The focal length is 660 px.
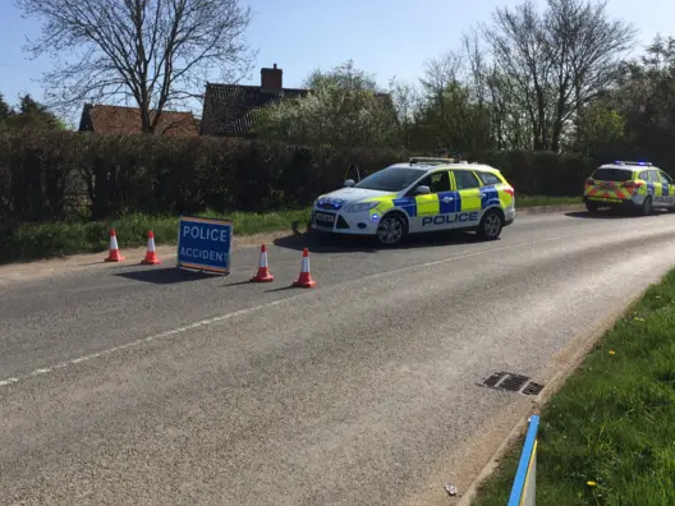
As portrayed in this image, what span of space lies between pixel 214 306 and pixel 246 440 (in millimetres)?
3715

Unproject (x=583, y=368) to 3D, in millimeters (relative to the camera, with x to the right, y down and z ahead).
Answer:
(2118, 996, 5782)

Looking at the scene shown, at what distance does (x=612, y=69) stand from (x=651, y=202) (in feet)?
48.8

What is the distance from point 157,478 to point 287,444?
0.92m

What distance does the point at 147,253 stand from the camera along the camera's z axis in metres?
11.0

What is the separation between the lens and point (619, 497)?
3350mm

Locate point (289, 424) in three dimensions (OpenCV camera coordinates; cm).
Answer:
(-35, 123, 473)

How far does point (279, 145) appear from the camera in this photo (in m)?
17.3

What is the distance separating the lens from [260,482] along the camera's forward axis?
3.93 metres

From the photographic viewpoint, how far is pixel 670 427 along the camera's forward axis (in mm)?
4170

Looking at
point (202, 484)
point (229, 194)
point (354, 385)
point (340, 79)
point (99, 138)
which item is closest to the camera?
point (202, 484)

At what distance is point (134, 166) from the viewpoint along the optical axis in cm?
1411

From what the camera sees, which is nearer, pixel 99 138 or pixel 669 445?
pixel 669 445

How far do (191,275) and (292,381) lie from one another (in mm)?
4813

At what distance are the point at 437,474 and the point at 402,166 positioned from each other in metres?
10.8

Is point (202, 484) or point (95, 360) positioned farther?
point (95, 360)

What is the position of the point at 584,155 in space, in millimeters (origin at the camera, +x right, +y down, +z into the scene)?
(12181, -4830, 32886)

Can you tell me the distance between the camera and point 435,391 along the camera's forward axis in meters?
5.58

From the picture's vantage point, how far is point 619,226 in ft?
61.0

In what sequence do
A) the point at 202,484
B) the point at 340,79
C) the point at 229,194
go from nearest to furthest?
the point at 202,484, the point at 229,194, the point at 340,79

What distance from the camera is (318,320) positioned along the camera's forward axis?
756 centimetres

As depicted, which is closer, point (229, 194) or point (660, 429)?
point (660, 429)

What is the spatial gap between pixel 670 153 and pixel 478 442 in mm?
33367
